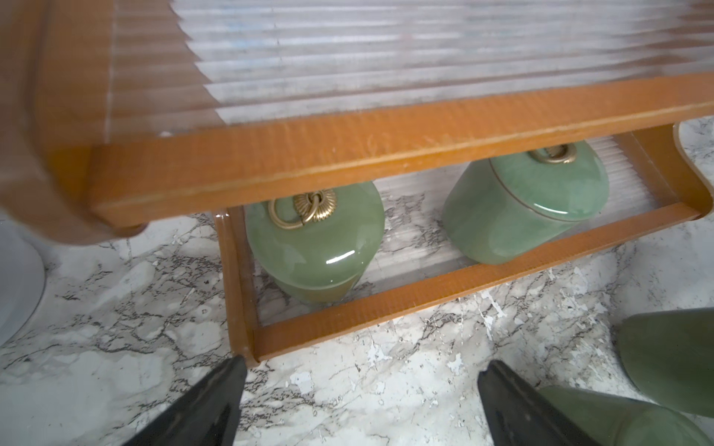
* **end-effector offset to the sage green canister at (519, 197):** 9.5 cm right, 3.5 cm up, 7.9 cm forward.
